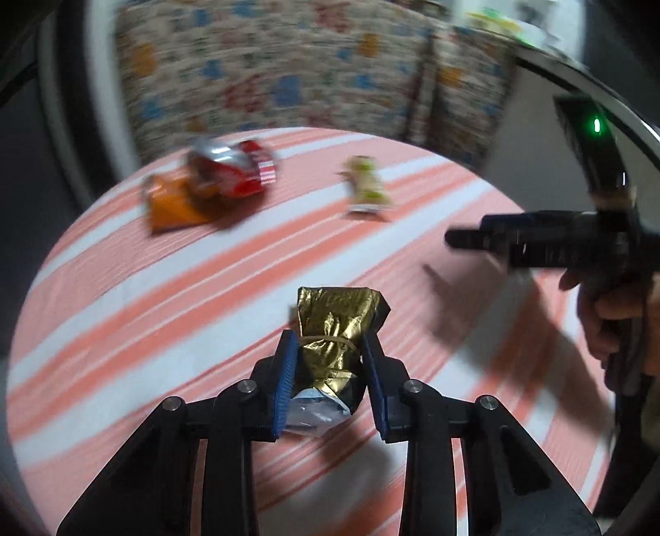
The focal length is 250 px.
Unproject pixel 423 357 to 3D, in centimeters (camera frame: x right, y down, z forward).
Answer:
(6.4, 5.8, 15.8)

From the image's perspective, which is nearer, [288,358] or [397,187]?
[288,358]

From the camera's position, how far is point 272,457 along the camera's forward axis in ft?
0.358

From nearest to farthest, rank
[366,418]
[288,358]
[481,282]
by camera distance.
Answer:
[288,358]
[366,418]
[481,282]

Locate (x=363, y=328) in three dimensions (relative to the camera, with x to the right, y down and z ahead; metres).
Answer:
(0.017, 0.028, 0.121)

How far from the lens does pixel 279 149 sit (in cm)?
33.1

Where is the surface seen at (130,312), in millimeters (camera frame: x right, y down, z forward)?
(-157, 32, 155)

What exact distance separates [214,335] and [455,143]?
0.984m

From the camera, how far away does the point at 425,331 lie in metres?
0.170

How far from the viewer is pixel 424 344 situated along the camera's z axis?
16.4 cm

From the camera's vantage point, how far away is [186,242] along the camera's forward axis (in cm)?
20.4

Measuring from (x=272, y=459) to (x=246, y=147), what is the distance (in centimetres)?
25.7

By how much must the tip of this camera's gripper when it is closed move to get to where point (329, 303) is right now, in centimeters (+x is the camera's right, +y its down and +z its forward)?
(0.0, -1.8, 0.3)

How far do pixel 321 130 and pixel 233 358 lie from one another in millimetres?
387

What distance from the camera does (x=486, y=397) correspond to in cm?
6.5

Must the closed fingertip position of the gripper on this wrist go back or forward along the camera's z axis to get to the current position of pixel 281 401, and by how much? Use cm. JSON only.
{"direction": "back", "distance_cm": 5.6}

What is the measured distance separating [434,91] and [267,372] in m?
1.033

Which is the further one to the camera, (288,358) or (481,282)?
(481,282)

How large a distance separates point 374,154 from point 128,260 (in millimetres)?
344

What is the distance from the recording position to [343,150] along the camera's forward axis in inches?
13.46

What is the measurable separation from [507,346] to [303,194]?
24.5 centimetres

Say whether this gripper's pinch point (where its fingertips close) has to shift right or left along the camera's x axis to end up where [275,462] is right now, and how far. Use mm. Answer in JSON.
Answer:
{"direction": "left", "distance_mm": 29}

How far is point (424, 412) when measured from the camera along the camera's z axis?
6.2 cm

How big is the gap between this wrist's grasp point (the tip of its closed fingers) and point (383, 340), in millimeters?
51

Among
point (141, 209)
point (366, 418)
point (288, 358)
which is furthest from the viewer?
point (141, 209)

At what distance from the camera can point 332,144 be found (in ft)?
1.159

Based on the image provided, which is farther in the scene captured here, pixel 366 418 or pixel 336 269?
pixel 336 269
